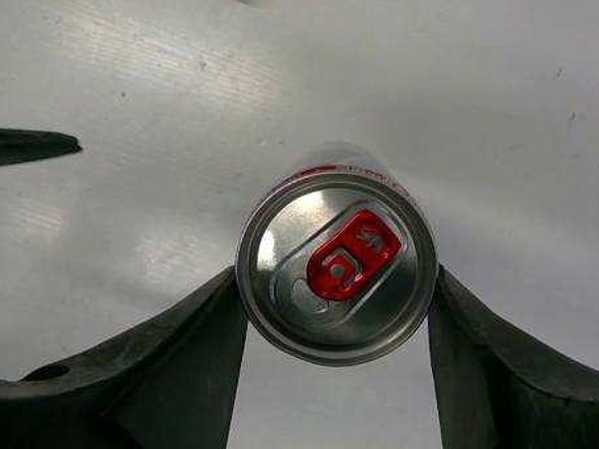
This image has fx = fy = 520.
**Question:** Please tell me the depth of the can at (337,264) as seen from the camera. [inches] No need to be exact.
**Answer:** 5 inches

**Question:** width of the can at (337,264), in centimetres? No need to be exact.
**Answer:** 5 centimetres

